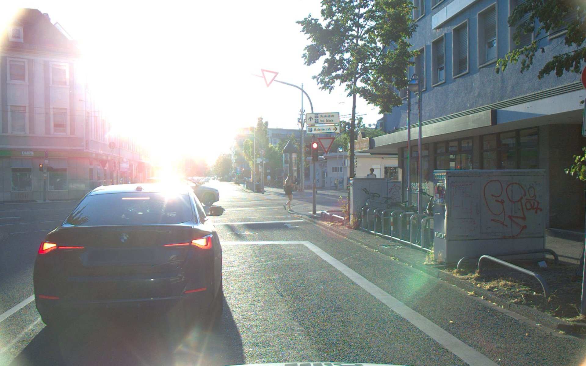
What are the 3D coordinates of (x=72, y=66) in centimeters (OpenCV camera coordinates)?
(-1838, -878, 4017)

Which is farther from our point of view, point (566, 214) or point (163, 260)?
point (566, 214)

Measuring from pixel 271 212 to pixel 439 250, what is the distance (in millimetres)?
14869

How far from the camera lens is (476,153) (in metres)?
17.2

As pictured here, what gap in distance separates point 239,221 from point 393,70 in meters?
7.55

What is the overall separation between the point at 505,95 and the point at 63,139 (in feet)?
115

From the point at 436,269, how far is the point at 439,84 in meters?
13.1

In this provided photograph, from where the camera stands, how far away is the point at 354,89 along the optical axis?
15.8 meters

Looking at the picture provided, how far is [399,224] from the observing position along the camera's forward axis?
1276 centimetres

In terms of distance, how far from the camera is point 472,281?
287 inches

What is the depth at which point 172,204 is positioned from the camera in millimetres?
5096

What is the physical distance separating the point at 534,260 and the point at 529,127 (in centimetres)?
651

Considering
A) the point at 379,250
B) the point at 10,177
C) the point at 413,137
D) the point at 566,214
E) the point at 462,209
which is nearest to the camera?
the point at 462,209

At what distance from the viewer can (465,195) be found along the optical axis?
8.85 metres

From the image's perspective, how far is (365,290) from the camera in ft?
23.4

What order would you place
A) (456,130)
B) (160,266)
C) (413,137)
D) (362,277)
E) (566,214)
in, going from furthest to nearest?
(413,137) > (456,130) > (566,214) > (362,277) > (160,266)

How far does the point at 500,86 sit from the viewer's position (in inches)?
618

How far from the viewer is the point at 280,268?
8694 mm

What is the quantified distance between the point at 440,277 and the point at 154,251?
16.7 feet

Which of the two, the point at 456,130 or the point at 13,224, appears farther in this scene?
the point at 13,224

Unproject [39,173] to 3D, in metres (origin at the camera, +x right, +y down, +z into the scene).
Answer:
(-20.31, -0.52, 38.78)

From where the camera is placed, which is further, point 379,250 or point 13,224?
point 13,224

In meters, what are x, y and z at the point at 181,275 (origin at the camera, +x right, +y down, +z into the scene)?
(-1.05, 0.82, 4.43)
